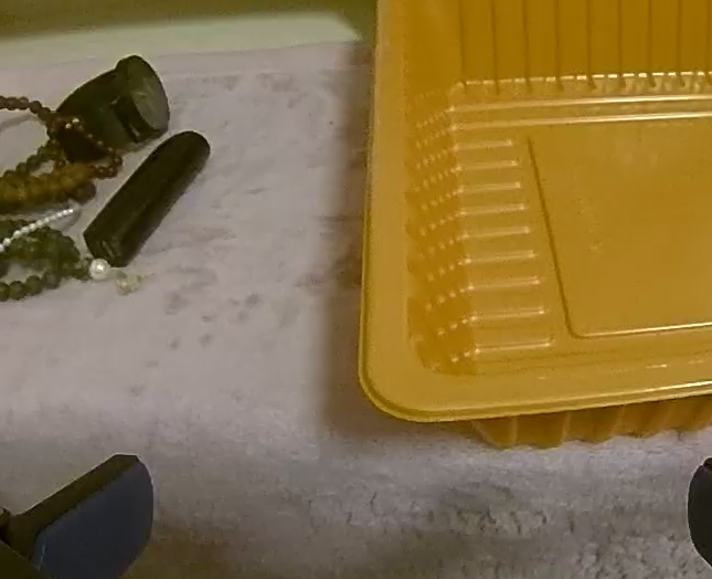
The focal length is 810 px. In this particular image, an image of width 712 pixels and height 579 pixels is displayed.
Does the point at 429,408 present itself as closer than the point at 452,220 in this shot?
Yes

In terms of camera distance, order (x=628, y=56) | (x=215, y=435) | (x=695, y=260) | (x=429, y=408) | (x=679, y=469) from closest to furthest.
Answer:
(x=429, y=408) < (x=679, y=469) < (x=215, y=435) < (x=695, y=260) < (x=628, y=56)

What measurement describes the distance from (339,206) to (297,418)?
10.6cm

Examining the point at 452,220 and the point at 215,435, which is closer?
the point at 215,435

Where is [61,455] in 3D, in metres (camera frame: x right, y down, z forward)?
(-0.110, 0.061, 0.291)

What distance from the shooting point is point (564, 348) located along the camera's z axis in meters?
0.284

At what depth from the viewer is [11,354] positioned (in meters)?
0.309

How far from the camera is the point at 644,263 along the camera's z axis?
1.005 feet

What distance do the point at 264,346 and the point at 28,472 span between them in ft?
0.350

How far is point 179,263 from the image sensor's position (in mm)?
333

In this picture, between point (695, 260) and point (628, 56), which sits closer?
point (695, 260)

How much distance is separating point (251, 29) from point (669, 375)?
369mm

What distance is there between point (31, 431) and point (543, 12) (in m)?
0.292

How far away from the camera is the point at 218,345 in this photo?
0.299 metres

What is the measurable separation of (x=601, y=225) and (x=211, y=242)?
159mm

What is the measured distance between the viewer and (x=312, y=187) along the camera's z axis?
0.357 metres

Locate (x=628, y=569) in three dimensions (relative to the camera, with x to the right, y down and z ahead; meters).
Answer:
(0.099, 0.104, 0.284)

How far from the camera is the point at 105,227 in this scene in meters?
0.336

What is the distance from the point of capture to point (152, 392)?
287mm

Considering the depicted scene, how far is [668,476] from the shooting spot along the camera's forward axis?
0.834ft

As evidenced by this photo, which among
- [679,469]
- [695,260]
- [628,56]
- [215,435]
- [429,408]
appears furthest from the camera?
[628,56]

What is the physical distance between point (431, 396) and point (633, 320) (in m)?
0.122

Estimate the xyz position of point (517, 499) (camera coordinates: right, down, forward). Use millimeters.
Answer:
(53, 71, 268)
